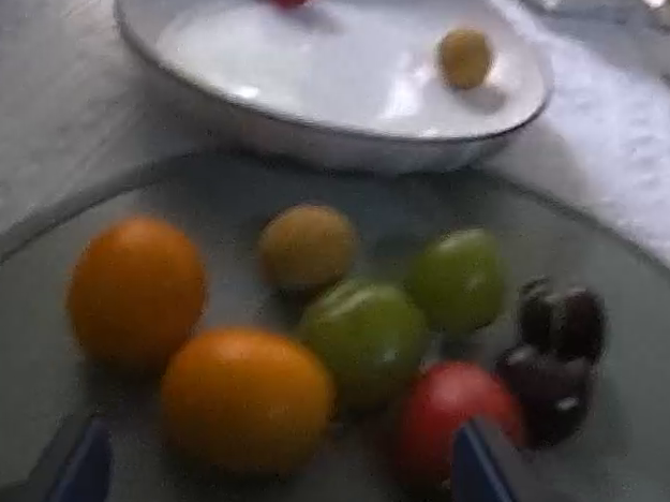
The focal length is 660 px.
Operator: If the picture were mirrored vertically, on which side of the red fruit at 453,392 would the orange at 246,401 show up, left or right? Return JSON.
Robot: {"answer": "left"}
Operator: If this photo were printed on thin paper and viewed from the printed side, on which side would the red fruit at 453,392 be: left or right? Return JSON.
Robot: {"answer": "right"}
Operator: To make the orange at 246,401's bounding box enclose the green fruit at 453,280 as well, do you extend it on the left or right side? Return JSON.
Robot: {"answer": "right"}
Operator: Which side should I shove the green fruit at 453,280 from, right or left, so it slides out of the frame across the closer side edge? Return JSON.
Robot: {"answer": "left"}
